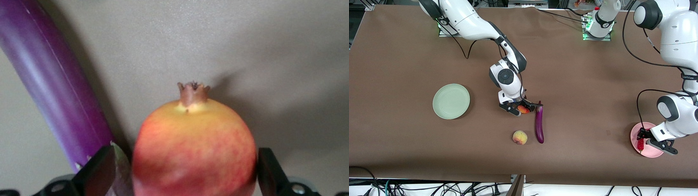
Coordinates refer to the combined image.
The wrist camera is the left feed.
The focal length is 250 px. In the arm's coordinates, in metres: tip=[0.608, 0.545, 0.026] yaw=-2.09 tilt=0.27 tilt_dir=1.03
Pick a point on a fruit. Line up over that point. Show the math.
Fruit: pixel (190, 160)
Spot straight below the gripper: (188, 152)
Error right in the image ≈ 0.014 m
Error up in the image ≈ 0.015 m, ignoring height (the point only appears below the landing spot because of the viewpoint)
Image right, in the arm's axes = (cos(yaw), sin(yaw)) = (cos(-2.09), sin(-2.09)) = (-0.496, -0.868)
Image up, in the arm's axes = (-sin(yaw), cos(yaw)) = (0.868, -0.496)
Move = error right · image right + error up · image up = 0.014 · (-0.496, -0.868) + 0.015 · (0.868, -0.496) = (0.006, -0.020) m
New position = tip + move = (0.608, 0.545) + (0.006, -0.020) = (0.614, 0.525) m
Distance to move = √(0.006² + (-0.020)²) = 0.021 m
Lined up to begin with (within 0.02 m)? 0.021 ≥ 0.02, so no
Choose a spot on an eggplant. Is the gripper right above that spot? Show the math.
Eggplant: pixel (48, 80)
Spot straight below the gripper: (188, 152)
Error right in the image ≈ -0.102 m
Error up in the image ≈ 0.047 m
Image right, in the arm's axes = (cos(yaw), sin(yaw)) = (cos(-2.09), sin(-2.09)) = (-0.496, -0.868)
Image up, in the arm's axes = (-sin(yaw), cos(yaw)) = (0.868, -0.496)
Move = error right · image right + error up · image up = -0.102 · (-0.496, -0.868) + 0.047 · (0.868, -0.496) = (0.091, 0.065) m
New position = tip + move = (0.608, 0.545) + (0.091, 0.065) = (0.699, 0.610) m
Distance to move = √(0.091² + 0.065²) = 0.112 m
Lined up (within 0.02 m)? 0.112 ≥ 0.02, so no
